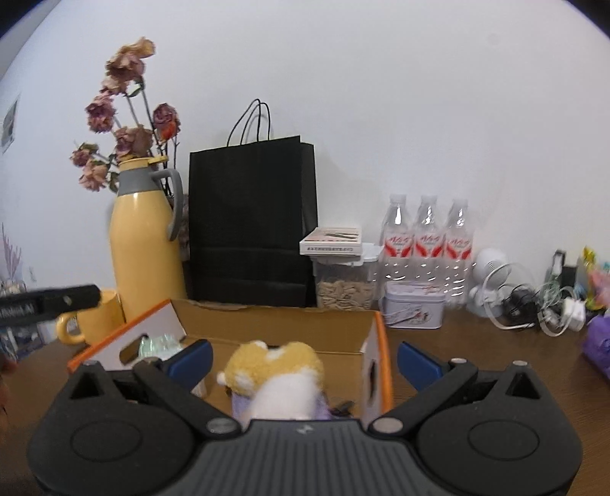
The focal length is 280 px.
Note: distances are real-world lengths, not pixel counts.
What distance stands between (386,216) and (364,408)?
39.9 centimetres

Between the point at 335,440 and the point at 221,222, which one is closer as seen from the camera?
the point at 335,440

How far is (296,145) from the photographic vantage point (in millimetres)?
449

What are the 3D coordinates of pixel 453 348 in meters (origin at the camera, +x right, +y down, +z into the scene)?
(0.235, 0.115, 0.396)

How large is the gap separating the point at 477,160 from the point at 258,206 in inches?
18.04

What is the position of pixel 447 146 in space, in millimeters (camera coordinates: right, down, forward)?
(290, -264, 485)

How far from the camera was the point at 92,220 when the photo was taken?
78.7cm

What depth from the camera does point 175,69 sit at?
0.565 m

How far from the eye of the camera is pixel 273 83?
1.740 ft

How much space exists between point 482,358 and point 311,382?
291 mm

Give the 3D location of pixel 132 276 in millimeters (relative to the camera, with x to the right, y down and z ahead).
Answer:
(-307, 2, 437)

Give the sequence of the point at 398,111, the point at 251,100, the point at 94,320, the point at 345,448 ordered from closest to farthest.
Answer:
the point at 345,448 < the point at 94,320 < the point at 398,111 < the point at 251,100

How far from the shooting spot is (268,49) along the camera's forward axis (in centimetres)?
50.4

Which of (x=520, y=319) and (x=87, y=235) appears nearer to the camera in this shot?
(x=520, y=319)

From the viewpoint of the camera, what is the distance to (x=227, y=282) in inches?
22.29

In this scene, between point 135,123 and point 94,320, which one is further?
point 135,123

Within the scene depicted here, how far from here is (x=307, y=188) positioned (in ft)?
1.645

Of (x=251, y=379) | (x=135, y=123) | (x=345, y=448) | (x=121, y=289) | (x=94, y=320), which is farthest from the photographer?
(x=135, y=123)

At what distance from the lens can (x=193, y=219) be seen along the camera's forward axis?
1.827 feet

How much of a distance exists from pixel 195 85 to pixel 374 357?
2.410 feet

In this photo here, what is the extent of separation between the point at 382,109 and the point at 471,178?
23.1 cm

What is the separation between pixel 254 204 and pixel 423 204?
32.9 centimetres

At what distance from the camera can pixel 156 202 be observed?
0.444m
